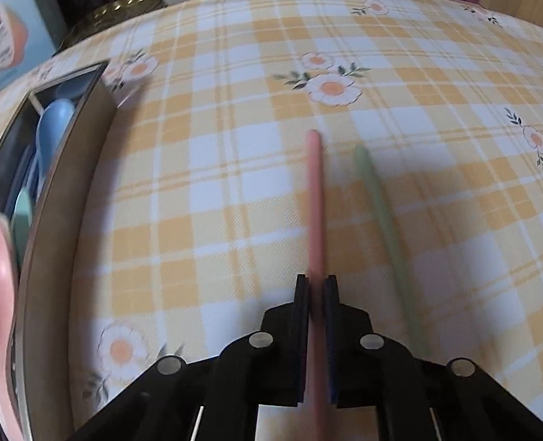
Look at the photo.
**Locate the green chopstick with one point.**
x=385, y=233

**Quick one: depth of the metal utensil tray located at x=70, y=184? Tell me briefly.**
It's about 14.4 cm away.

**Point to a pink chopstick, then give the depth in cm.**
x=314, y=195, 15.3 cm

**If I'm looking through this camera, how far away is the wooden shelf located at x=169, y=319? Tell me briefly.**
I can't find the wooden shelf in this picture.

